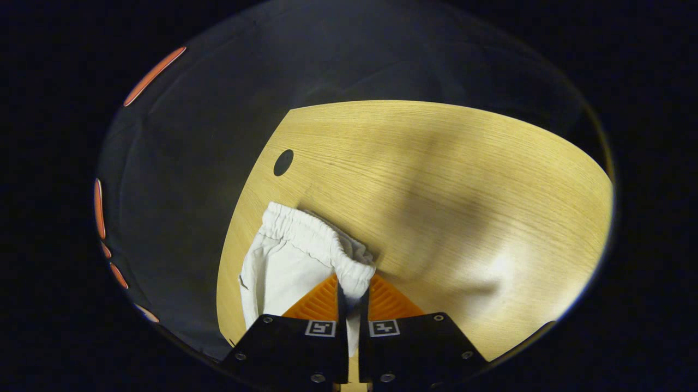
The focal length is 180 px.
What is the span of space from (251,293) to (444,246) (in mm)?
228

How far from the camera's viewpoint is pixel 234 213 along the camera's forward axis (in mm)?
342

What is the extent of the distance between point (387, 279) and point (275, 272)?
0.13 meters

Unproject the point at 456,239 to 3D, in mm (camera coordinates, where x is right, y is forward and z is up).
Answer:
(75, 104, -31)

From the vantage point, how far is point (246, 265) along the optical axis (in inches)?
7.09

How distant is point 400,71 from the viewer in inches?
13.02

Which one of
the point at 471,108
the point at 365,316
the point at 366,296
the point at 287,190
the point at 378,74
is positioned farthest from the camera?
the point at 378,74

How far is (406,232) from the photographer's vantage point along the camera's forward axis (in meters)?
0.13

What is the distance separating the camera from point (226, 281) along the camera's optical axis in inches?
11.57

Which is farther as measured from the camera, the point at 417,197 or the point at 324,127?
the point at 324,127

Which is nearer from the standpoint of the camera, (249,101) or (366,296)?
(366,296)

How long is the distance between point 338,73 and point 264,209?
396mm

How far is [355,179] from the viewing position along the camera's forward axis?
17.2 cm

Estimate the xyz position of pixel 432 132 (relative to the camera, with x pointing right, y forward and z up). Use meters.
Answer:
(0.077, 0.140, 0.073)

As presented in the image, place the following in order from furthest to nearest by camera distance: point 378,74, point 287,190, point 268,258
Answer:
point 378,74 > point 287,190 > point 268,258

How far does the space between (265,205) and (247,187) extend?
128 mm

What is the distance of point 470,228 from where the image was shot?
10.0cm

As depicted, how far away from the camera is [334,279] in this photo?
0.397ft

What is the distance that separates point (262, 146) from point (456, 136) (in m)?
0.39

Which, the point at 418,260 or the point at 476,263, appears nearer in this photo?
the point at 476,263

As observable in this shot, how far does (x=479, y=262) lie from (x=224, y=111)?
1.508 ft

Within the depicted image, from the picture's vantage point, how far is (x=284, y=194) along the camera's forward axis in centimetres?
23.5

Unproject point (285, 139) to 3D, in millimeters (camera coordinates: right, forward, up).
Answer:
(-125, 303, 134)
